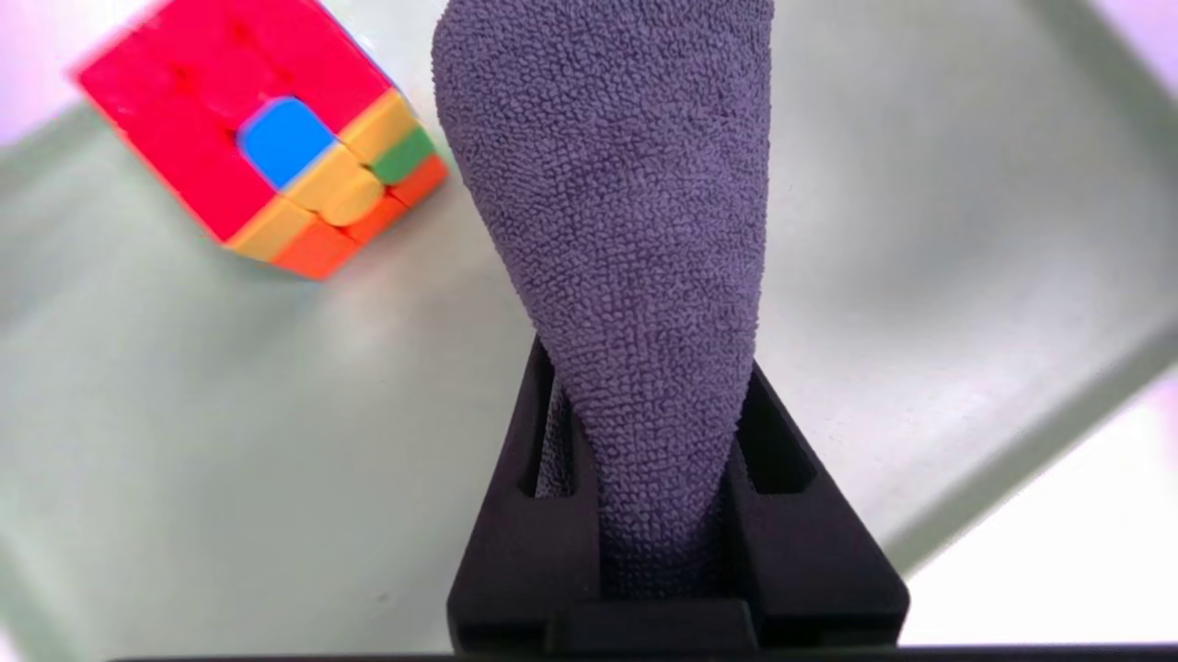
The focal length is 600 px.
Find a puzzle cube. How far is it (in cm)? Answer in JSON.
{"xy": [235, 85], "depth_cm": 13.9}
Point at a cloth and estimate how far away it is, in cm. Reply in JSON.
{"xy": [603, 93], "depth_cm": 7.8}
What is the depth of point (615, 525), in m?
0.07
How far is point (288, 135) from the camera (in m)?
0.14
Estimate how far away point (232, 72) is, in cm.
13.9
